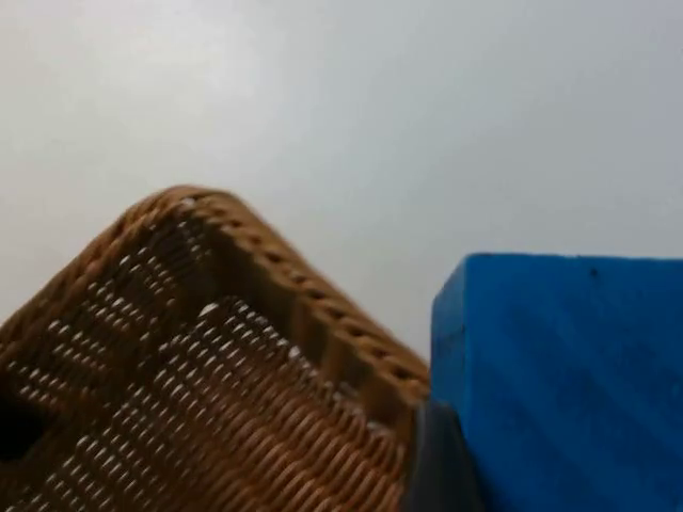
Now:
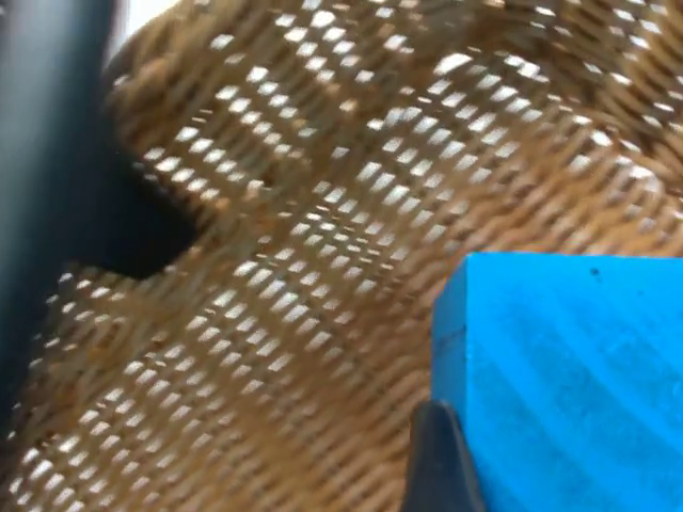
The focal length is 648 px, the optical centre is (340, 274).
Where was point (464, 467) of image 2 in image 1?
on the gripper
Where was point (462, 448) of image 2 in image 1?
on the gripper
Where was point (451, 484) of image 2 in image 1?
on the gripper
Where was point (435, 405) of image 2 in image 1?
on the gripper
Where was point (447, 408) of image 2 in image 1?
on the gripper
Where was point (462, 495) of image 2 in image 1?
on the gripper
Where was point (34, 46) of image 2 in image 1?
out of view
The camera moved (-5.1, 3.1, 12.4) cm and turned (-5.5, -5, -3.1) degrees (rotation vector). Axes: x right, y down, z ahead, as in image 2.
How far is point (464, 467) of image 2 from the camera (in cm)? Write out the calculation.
Match in image 1: it moves with the camera, so can't triangulate
Estimated depth ≈ 9.2 cm
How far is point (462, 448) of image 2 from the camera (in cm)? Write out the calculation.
Match in image 1: it moves with the camera, so can't triangulate
Estimated depth ≈ 9.7 cm
